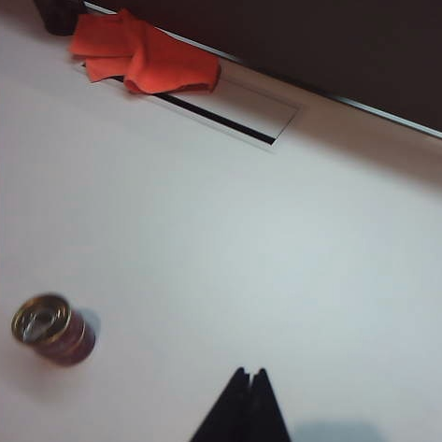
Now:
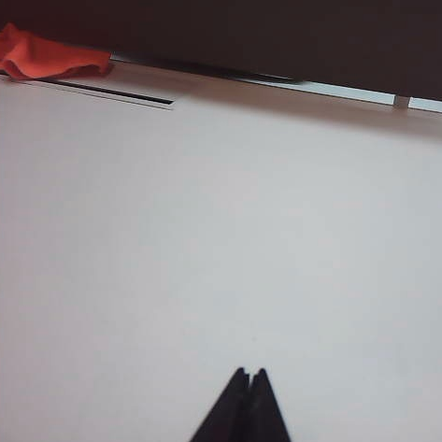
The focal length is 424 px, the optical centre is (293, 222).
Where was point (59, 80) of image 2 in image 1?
[170, 95]
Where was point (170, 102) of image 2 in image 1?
[273, 140]
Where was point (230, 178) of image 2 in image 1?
[318, 267]
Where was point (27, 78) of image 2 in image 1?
[143, 93]
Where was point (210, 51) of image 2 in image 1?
[315, 76]
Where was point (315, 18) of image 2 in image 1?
[428, 74]
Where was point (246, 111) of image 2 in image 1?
[341, 160]
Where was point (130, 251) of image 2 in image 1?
[237, 356]
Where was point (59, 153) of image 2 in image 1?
[180, 218]
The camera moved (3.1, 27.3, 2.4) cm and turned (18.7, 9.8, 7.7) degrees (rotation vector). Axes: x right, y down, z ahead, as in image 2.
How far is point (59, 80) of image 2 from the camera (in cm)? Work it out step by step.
Match in image 1: (170, 95)
Lens distortion: small
Without the rotation = (170, 95) rotated by (-18.7, -9.8, -7.7) degrees = (85, 256)
Parallax in y = 256 - 80 = 176 px
Pixels from centre = 256 - 222 = 34 px
Depth = (focal length × move down - pixels from centre × move ahead) / parallax = (424 × 27.3 - 34 × 2.4) / 176 = (11575.2 - 81.6) / 176 = 11493.6 / 176 = 65.3 cm
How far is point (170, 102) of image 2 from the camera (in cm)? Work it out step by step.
Match in image 1: (273, 140)
Lens distortion: small
Without the rotation = (273, 140) rotated by (-18.7, -9.8, -7.7) degrees = (197, 288)
Parallax in y = 288 - 102 = 186 px
Pixels from centre = 288 - 222 = 66 px
Depth = (focal length × move down - pixels from centre × move ahead) / parallax = (424 × 27.3 - 66 × 2.4) / 186 = (11575.2 - 158.4) / 186 = 11416.8 / 186 = 61.4 cm
